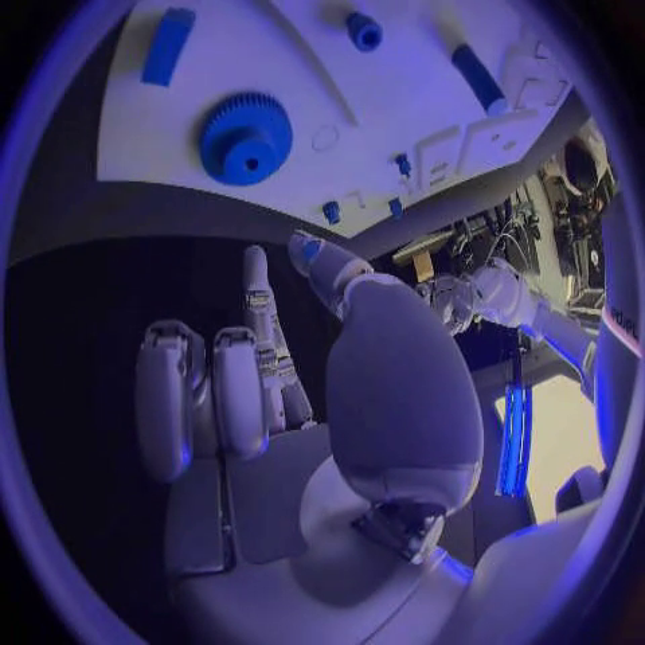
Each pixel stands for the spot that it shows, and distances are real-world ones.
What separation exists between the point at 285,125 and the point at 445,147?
0.176m

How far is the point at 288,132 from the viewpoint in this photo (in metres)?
0.091

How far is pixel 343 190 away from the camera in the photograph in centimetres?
19.4

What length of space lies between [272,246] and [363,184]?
0.546 feet

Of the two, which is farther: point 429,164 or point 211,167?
point 429,164

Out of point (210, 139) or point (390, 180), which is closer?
point (210, 139)

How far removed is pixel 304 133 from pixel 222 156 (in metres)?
0.061

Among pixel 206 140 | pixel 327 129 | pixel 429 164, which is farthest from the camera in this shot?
pixel 429 164

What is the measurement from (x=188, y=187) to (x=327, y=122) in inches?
4.47

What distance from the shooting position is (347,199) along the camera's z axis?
21.8 cm

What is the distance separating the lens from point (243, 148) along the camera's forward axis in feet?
0.262

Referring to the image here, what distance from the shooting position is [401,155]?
5.92 inches

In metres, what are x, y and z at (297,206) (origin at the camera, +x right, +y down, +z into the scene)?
(-0.023, -0.110, 0.198)

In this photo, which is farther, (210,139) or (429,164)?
(429,164)

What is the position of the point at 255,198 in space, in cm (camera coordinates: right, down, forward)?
(-6.0, -9.8, 15.7)

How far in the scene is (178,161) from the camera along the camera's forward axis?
81 millimetres

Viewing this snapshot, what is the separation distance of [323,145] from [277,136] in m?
0.049

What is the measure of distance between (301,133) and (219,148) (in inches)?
2.36

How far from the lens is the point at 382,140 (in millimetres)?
128

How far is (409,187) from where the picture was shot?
0.221 metres

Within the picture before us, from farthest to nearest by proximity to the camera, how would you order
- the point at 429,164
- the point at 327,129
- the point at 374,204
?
the point at 374,204
the point at 429,164
the point at 327,129

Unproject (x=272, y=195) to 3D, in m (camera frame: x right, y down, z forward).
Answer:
(-0.046, -0.102, 0.163)

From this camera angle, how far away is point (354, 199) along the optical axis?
0.224 metres
